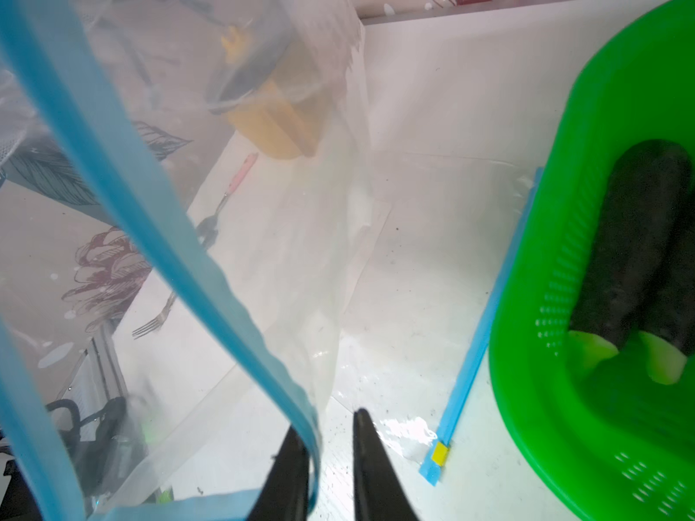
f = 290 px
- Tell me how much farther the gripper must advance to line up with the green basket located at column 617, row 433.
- 57 mm
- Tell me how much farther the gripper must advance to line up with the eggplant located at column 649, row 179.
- 130 mm
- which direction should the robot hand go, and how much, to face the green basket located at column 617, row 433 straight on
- right: 179 mm, down: 86 mm
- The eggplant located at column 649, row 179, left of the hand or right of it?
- right
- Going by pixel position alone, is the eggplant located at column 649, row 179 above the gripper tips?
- yes
